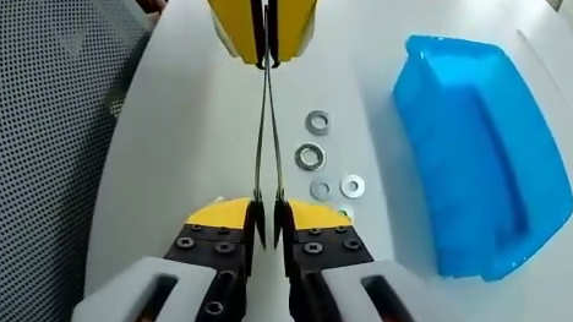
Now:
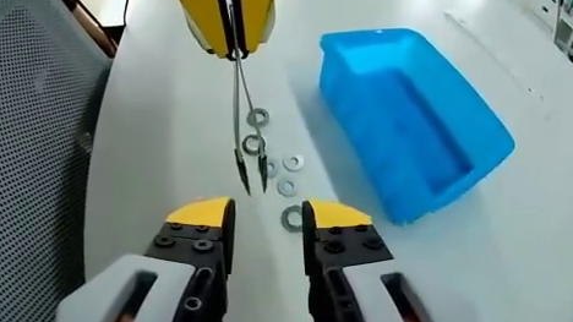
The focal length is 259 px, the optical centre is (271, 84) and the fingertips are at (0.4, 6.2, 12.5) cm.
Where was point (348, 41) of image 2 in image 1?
[434, 47]
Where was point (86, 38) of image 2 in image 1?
out of view
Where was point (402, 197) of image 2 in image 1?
[459, 250]
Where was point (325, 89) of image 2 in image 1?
[398, 100]
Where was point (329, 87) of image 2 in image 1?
[404, 98]
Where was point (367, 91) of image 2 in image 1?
[446, 110]
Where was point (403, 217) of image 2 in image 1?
[452, 271]
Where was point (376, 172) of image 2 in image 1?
[439, 212]
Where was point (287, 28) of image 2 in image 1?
[358, 18]
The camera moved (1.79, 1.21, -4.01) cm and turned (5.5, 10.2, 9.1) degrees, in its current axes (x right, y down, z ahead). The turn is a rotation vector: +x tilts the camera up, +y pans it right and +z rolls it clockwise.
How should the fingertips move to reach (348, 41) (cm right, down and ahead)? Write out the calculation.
Same point in image 1: (434, 47)
Lens distortion: too large to triangulate
Estimated depth ≈ 23.0 cm
Right of the camera ≈ 7.1 cm
Down from the camera ≈ -4.0 cm
Offset = (right, down, depth) - fingertips = (7.1, -4.0, 23.0) - (0.4, 6.2, 12.5) = (6.7, -10.2, 10.5) cm
Would the fingertips close on that exact spot? no
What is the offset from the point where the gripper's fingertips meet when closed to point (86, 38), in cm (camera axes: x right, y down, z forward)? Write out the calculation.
Same point in image 1: out of view, so can't triangulate
Estimated depth ≈ 23.5 cm
Right of the camera ≈ -20.9 cm
Down from the camera ≈ -5.1 cm
Offset = (right, down, depth) - fingertips = (-20.9, -5.1, 23.5) - (0.4, 6.2, 12.5) = (-21.3, -11.3, 11.0) cm
Would the fingertips close on that exact spot? no
